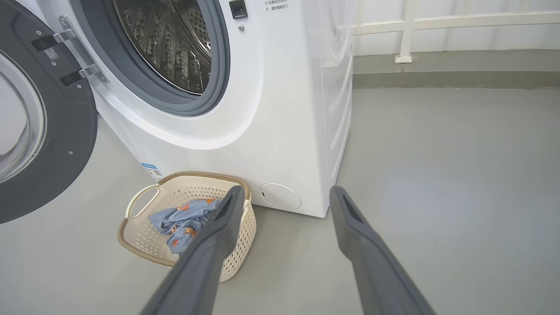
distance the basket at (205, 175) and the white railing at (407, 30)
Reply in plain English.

The distance from the basket at (205, 175) to the white railing at (407, 30) is 103 centimetres.

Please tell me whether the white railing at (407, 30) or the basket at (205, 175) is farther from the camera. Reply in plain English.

Of the white railing at (407, 30) and the basket at (205, 175), the more remote from the camera is the white railing.

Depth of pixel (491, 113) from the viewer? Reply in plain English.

Pixel (491, 113) sits 72 centimetres from the camera.

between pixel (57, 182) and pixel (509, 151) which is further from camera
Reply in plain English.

For pixel (57, 182) versus pixel (509, 151), the deeper object is pixel (509, 151).

